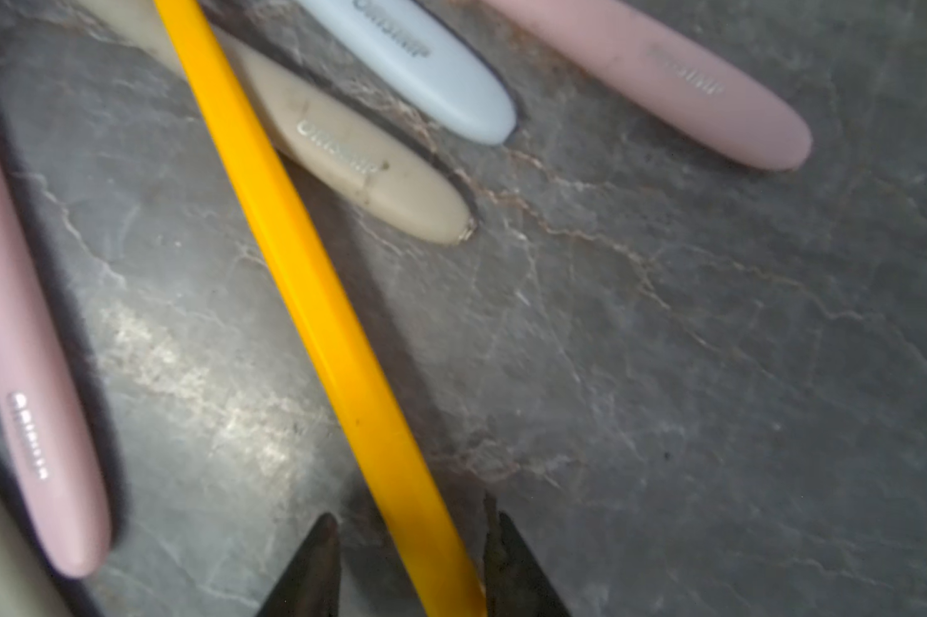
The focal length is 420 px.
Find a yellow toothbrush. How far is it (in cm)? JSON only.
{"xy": [445, 595], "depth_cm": 8.0}
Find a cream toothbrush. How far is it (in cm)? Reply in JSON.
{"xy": [320, 134], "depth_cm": 8.9}
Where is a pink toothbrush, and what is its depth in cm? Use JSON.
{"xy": [662, 69], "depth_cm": 9.2}
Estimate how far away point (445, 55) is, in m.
0.090
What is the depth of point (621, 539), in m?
0.102
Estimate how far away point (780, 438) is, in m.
0.101
